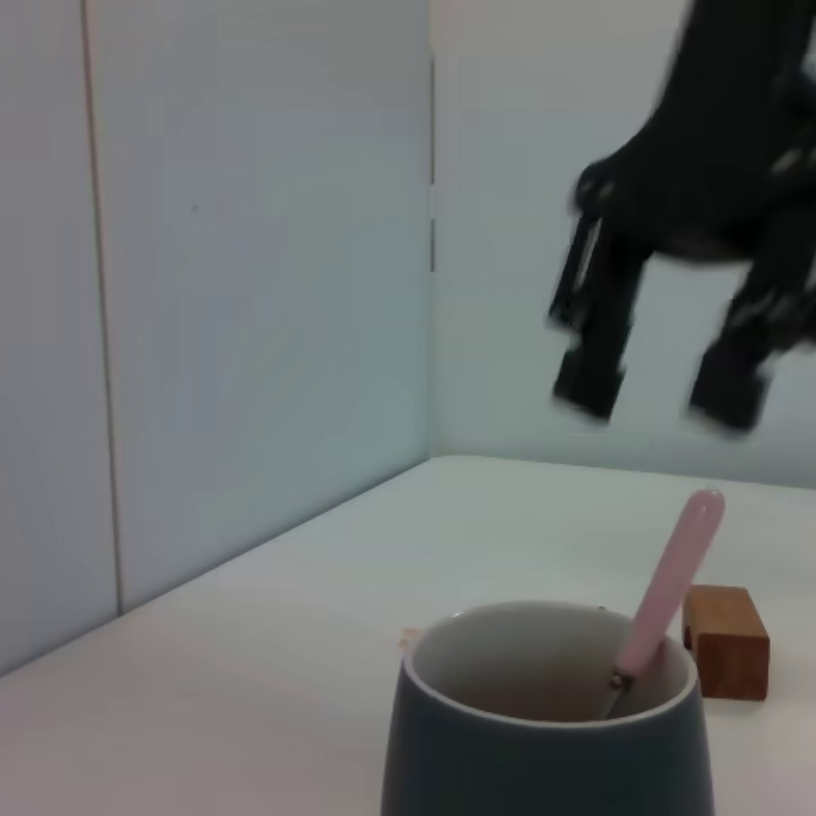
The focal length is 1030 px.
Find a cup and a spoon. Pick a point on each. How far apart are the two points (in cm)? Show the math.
Cup: at (546, 765), depth ~ 23.3 cm
Spoon: at (668, 577), depth ~ 29.0 cm
Gap in the image plane ~ 5.3 cm
Depth gap = 29.0 - 23.3 = 5.7 cm
Distance = sqrt(gap in the image plane**2 + depth gap**2) = sqrt(5.3**2 + 5.7**2) = 7.8 cm
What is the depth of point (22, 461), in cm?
46.5
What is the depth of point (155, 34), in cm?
53.0
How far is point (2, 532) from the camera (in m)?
0.46
